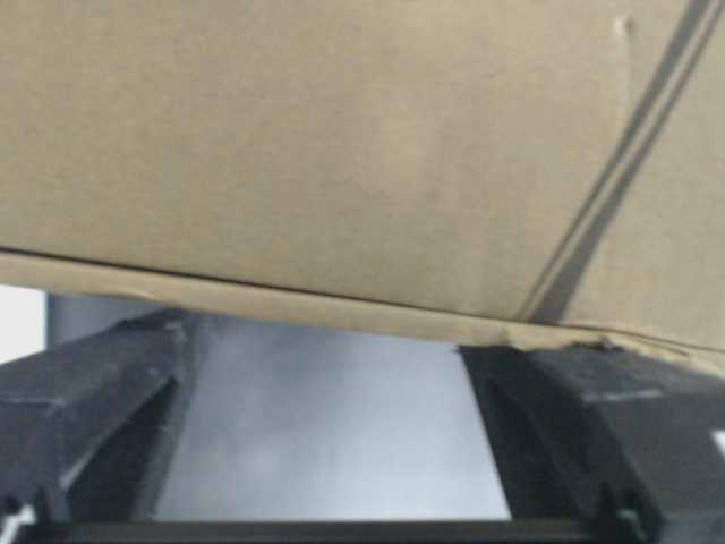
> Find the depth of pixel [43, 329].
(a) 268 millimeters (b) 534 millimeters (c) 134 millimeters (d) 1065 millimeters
a
